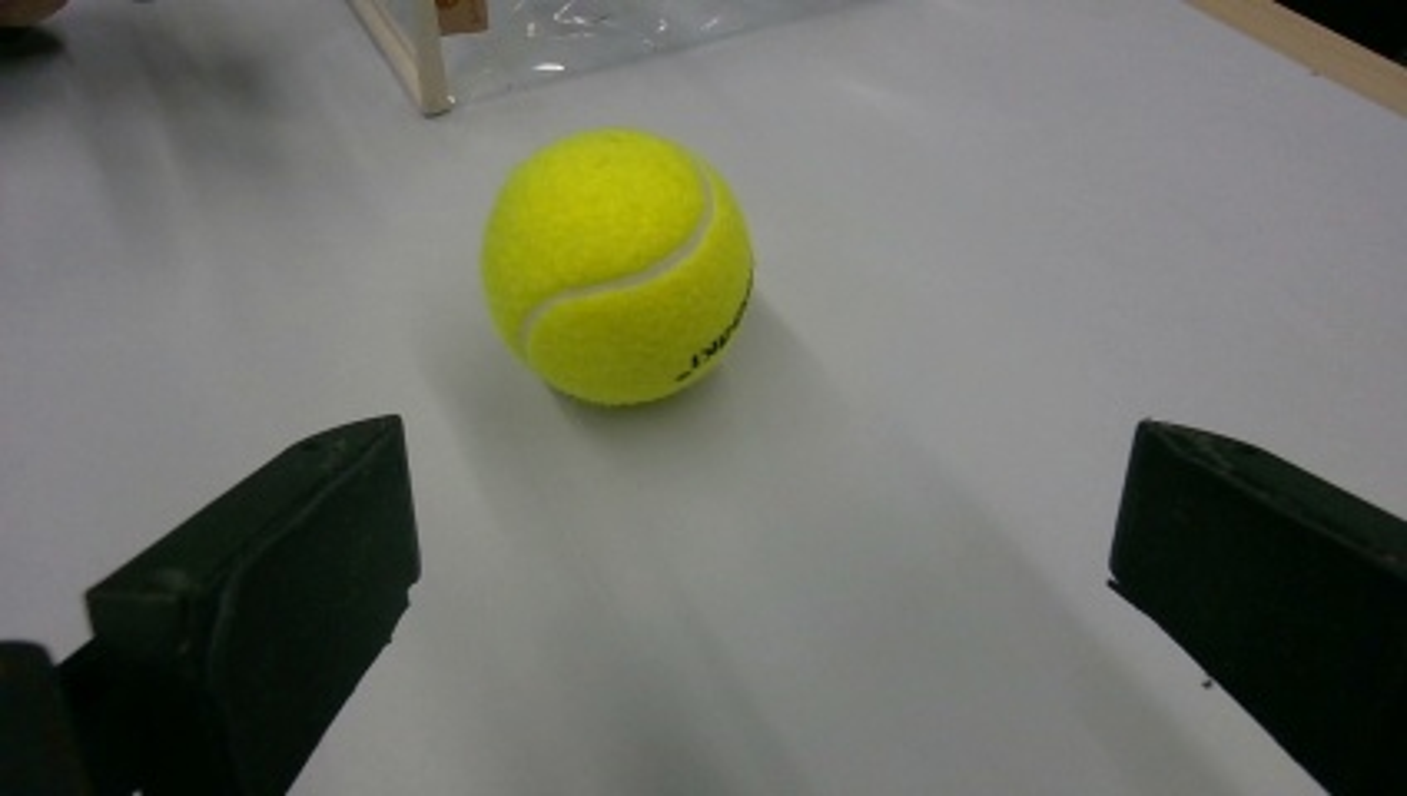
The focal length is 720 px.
[request] Width across the tennis ball, please.
[reply] Just about 6.2 centimeters.
[request] What distance separates the tennis ball from the camera?
[reply] 15.0 centimeters from the camera.
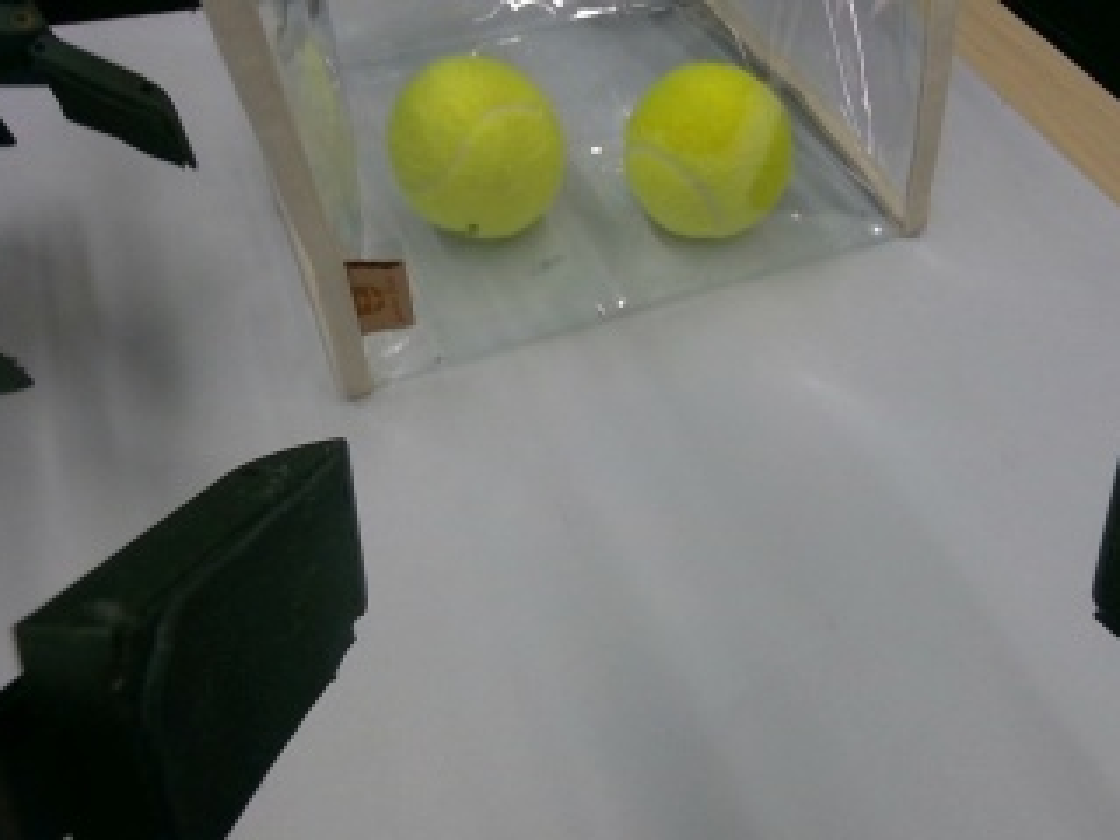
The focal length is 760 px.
[request] Width across the fuzzy yellow-green tennis ball @ (x=477, y=148), please.
[reply] Just about 6.2 centimeters.
[request] What distance separates the fuzzy yellow-green tennis ball @ (x=477, y=148) from the camera?
[reply] 27.3 centimeters from the camera.
